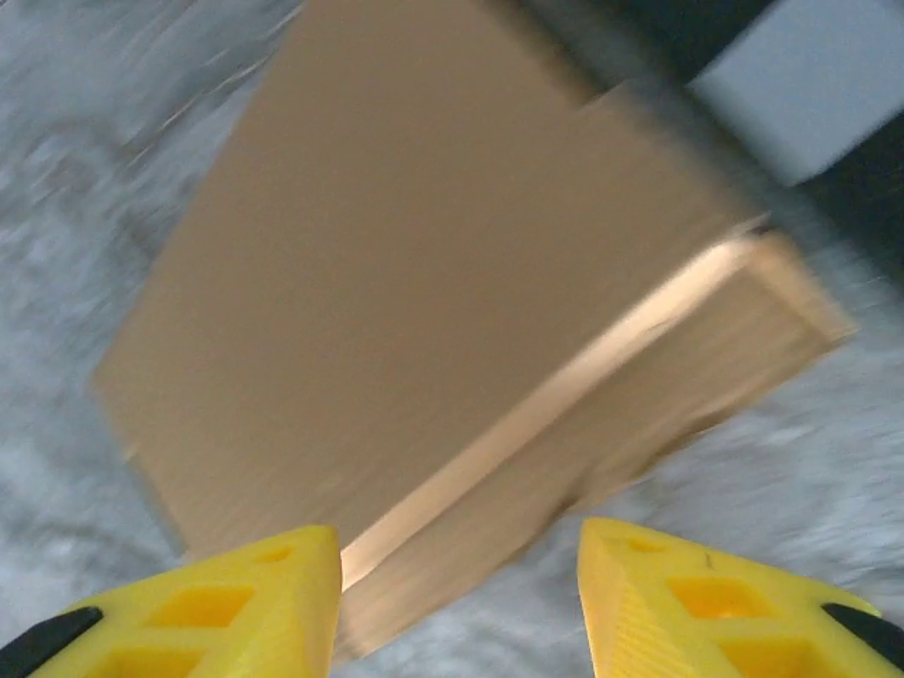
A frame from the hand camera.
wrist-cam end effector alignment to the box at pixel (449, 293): 0.2 centimeters to the left, then 1.1 centimeters up
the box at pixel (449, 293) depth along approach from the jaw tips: 9.5 centimeters
